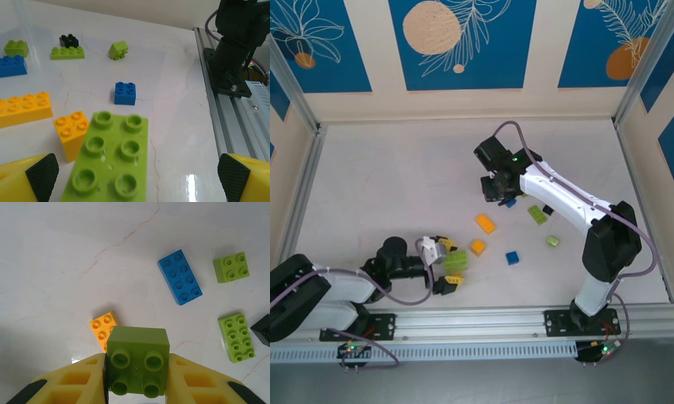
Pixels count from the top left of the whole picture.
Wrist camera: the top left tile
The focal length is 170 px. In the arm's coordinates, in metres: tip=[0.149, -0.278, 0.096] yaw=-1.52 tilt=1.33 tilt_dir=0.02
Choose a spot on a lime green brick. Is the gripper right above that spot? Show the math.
Lime green brick: pixel (110, 164)
Where the gripper would land: (137, 162)
Error right in the image ≈ -0.014 m
Error up in the image ≈ -0.012 m
Image right, in the arm's axes = (cos(yaw), sin(yaw)) = (cos(-1.52), sin(-1.52)) = (0.051, -0.999)
Image up, in the arm's axes = (-sin(yaw), cos(yaw)) = (0.999, 0.051)
Move = error right * image right + error up * image up = -0.014 * (0.051, -0.999) + (-0.012) * (0.999, 0.051) = (-0.013, 0.013) m
New position = tip + move = (0.149, -0.278) + (-0.013, 0.013) = (0.136, -0.265) m
Distance to move = sqrt((-0.013)^2 + 0.013^2) = 0.018 m
Lined up (within 0.02 m)? 0.018 < 0.02, so yes
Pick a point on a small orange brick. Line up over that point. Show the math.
Small orange brick: pixel (71, 133)
Where the gripper would land: (137, 162)
Error right in the image ≈ -0.058 m
Error up in the image ≈ 0.053 m
Image right, in the arm's axes = (cos(yaw), sin(yaw)) = (cos(-1.52), sin(-1.52)) = (0.051, -0.999)
Image up, in the arm's axes = (-sin(yaw), cos(yaw)) = (0.999, 0.051)
Move = error right * image right + error up * image up = -0.058 * (0.051, -0.999) + 0.053 * (0.999, 0.051) = (0.050, 0.061) m
New position = tip + move = (0.149, -0.278) + (0.050, 0.061) = (0.199, -0.217) m
Distance to move = sqrt(0.050^2 + 0.061^2) = 0.079 m
Lined up before the move (within 0.02 m)? 0.079 >= 0.02, so no
